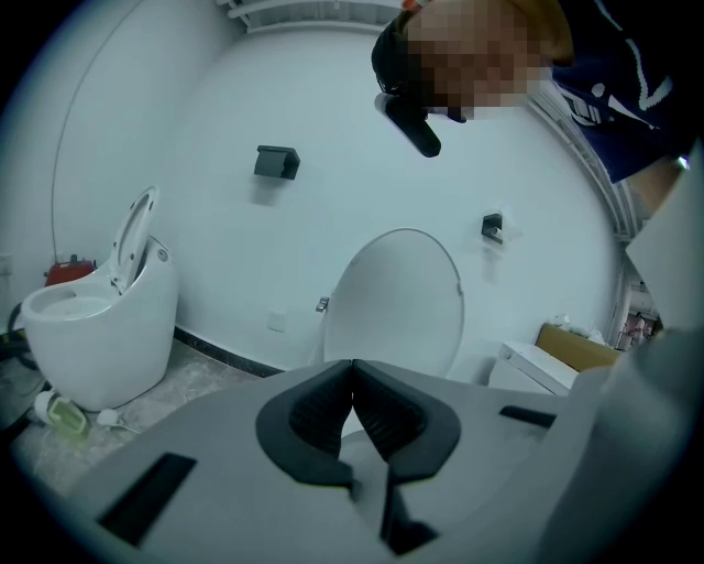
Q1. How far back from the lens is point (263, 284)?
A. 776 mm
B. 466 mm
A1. A

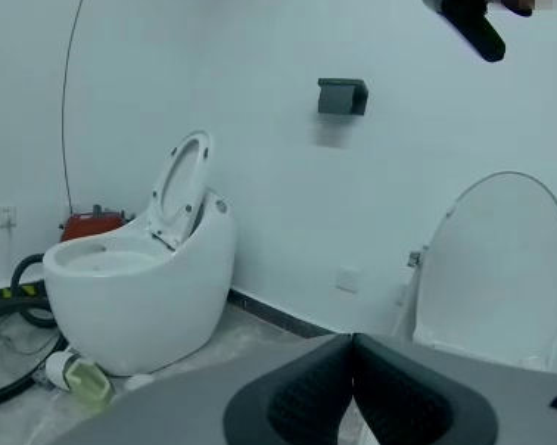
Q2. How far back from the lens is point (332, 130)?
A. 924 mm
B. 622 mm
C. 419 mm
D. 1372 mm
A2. A

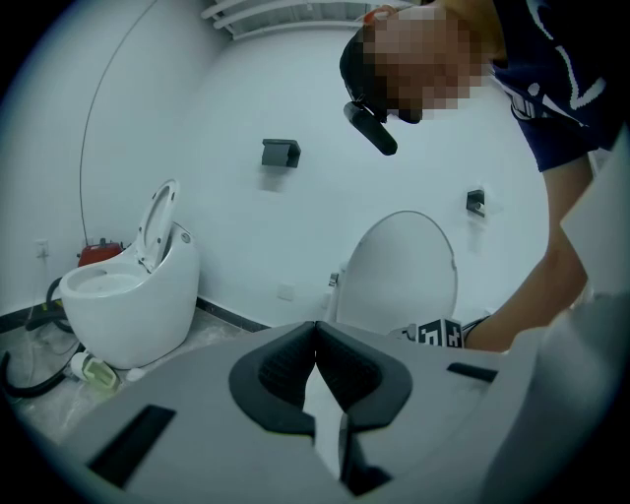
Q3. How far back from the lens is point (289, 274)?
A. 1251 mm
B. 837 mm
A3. B

